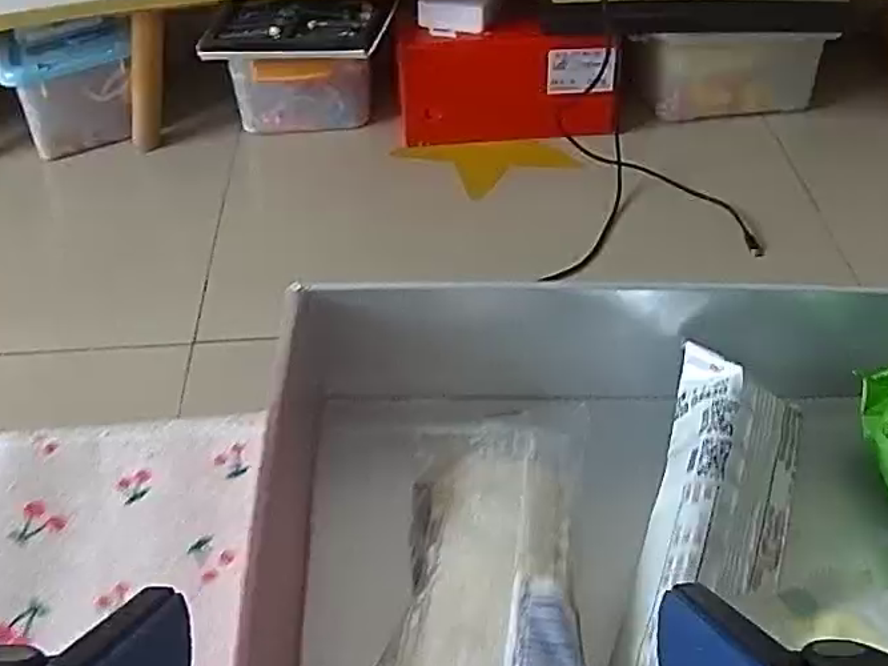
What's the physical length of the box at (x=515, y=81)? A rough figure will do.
It's about 22 cm long.
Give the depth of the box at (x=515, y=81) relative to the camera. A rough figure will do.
96 cm.
